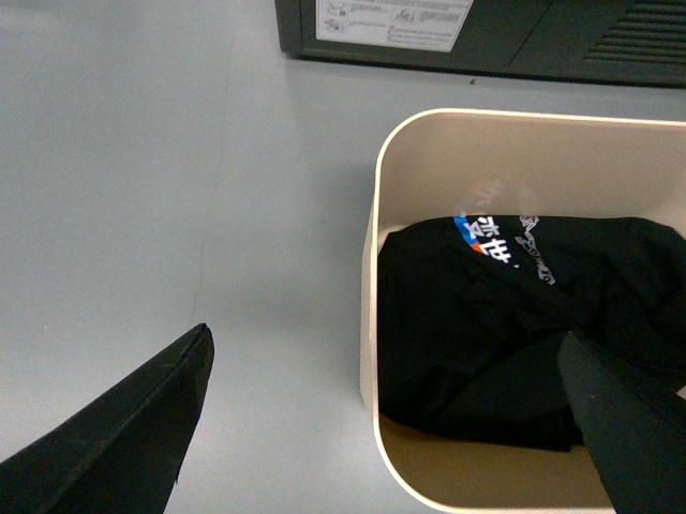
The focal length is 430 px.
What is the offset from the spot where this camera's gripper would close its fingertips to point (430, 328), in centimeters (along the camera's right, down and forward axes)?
(7.9, 4.8, 33.2)

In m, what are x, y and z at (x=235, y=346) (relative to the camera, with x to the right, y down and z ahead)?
(-0.118, 0.092, 0.473)

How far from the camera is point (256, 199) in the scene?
1.708 feet

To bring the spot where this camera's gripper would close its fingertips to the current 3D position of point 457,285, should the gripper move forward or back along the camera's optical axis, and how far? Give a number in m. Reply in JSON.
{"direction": "forward", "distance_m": 0.351}

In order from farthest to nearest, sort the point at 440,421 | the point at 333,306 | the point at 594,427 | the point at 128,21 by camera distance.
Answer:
the point at 128,21, the point at 333,306, the point at 440,421, the point at 594,427

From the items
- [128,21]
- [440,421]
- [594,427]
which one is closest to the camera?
[594,427]

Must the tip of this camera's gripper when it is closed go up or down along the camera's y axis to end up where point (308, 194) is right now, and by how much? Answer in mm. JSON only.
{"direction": "up", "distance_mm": 103}

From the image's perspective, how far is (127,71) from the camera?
559mm

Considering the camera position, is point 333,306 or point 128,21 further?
point 128,21

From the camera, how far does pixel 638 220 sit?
0.453m

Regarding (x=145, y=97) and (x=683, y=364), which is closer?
(x=683, y=364)

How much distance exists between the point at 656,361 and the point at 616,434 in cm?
43.0

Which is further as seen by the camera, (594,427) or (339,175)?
(339,175)

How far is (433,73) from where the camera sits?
57.8 centimetres

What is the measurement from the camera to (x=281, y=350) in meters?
0.473

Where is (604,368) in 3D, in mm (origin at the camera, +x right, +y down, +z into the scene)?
(53, 21, 85)

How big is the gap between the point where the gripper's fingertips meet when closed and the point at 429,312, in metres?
0.349

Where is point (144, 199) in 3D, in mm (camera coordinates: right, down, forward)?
(-239, -77, 514)

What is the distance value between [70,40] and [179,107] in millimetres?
182

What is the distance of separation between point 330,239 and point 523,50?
12.99 inches

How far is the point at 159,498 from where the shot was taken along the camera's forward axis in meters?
0.084

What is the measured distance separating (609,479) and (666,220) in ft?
1.529

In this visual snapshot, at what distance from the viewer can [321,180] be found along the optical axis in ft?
1.740

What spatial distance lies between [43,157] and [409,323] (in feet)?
1.591

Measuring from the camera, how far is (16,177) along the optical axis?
0.514 metres

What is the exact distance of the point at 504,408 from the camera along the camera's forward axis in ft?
1.300

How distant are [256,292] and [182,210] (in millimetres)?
137
